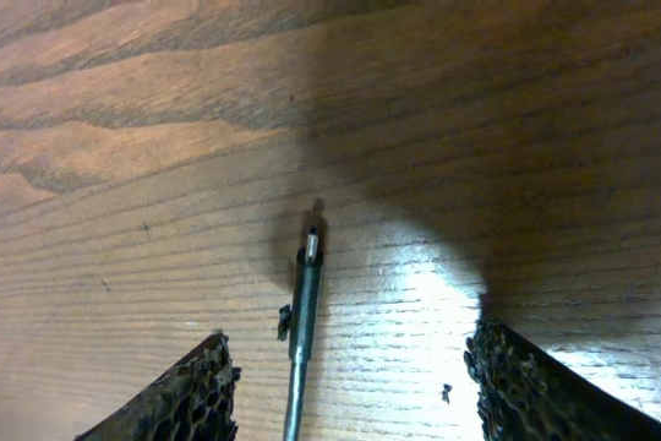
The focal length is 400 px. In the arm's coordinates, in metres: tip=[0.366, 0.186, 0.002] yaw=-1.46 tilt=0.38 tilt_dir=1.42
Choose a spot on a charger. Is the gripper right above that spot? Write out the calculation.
Charger: at (304, 320)
Where the gripper would land: (362, 329)
Gap right in the picture: about -0.015 m
Gap up in the picture: about 0.003 m
Picture right, in the arm's axes = (cos(yaw), sin(yaw)) = (cos(-1.46), sin(-1.46)) = (0.111, -0.994)
Picture up, in the arm's axes = (-sin(yaw), cos(yaw)) = (0.994, 0.111)
Move = gap right * picture right + gap up * picture up = -0.015 * (0.111, -0.994) + 0.003 * (0.994, 0.111) = (0.001, 0.015) m
Target = tip + move = (0.366, 0.186) + (0.001, 0.015) = (0.367, 0.201) m
Length of the move = sqrt(0.001^2 + 0.015^2) = 0.015 m
Lined up (within 0.02 m)? 0.015 < 0.02, so yes
